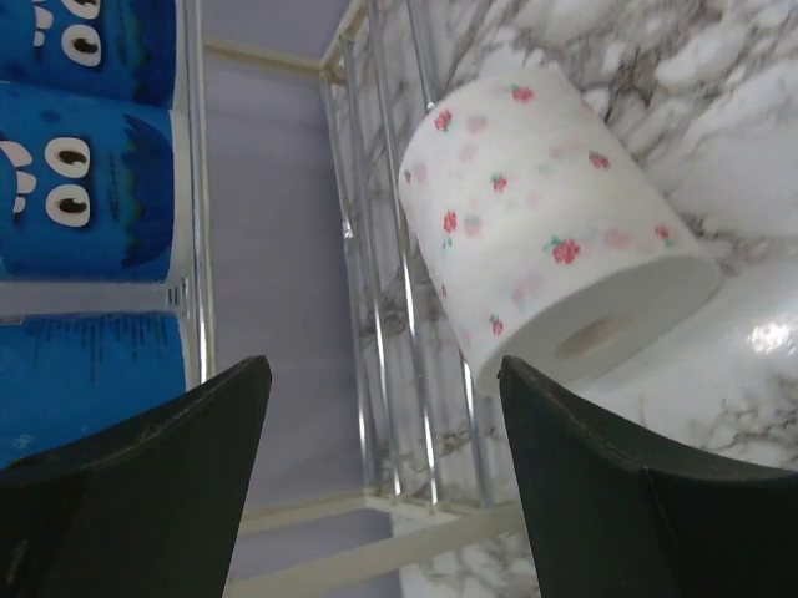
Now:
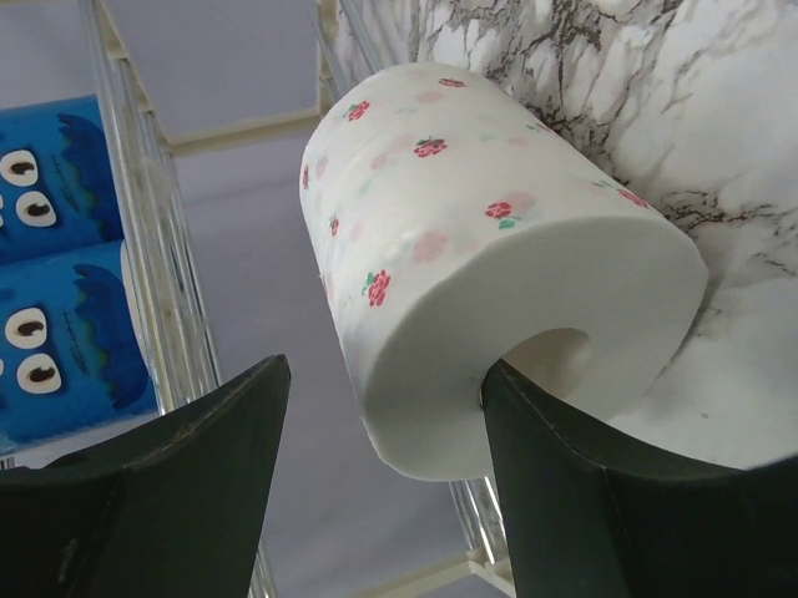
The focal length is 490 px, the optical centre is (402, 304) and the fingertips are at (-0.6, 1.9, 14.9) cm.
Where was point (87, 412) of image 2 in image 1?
[94, 260]
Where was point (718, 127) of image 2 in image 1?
[717, 179]
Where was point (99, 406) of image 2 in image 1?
[109, 257]
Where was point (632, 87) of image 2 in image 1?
[665, 138]
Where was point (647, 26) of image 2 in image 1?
[688, 103]
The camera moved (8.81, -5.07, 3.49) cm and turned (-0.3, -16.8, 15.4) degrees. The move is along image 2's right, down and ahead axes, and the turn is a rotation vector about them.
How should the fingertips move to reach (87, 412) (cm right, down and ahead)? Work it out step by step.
Same point in image 1: (94, 260)
Lens distortion: small
With the camera's turn undone = (94, 260) rotated by (0.3, 16.8, -15.4) degrees = (265, 318)
Disparity in x = 265 - 87 = 178 px
Pixels from centre = 265 - 402 = -137 px
Depth = (focal length * move right - pixels from centre * move ahead) / disparity = (490 * 8.81 - (-137) * 3.49) / 178 = (4316.9 - (-478.13)) / 178 = 4795.03 / 178 = 26.9 cm
Right of the camera: about -17.5 cm
Down from the camera: about 6.0 cm
From the fingertips = (right, down, depth) - fingertips = (-17.5, 6.0, 26.9) - (-0.6, 1.9, 14.9) = (-16.9, 4.1, 12.0) cm
Between the fingers? no
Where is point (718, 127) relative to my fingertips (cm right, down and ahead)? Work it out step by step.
Same point in image 1: (717, 179)
Lens distortion: small
With the camera's turn undone = (717, 179) rotated by (0.3, 16.8, -15.4) degrees = (910, 17)
Disparity in x = 910 - 718 = 192 px
Pixels from centre = 910 - 402 = 508 px
Depth = (focal length * move right - pixels from centre * move ahead) / disparity = (490 * 8.81 - 508 * 3.49) / 192 = (4316.9 - 1772.92) / 192 = 2543.98 / 192 = 13.2 cm
Right of the camera: about 8.6 cm
Down from the camera: about -4.9 cm
From the fingertips = (right, down, depth) - fingertips = (8.6, -4.9, 13.2) - (-0.6, 1.9, 14.9) = (9.2, -6.8, -1.7) cm
Between the fingers? no
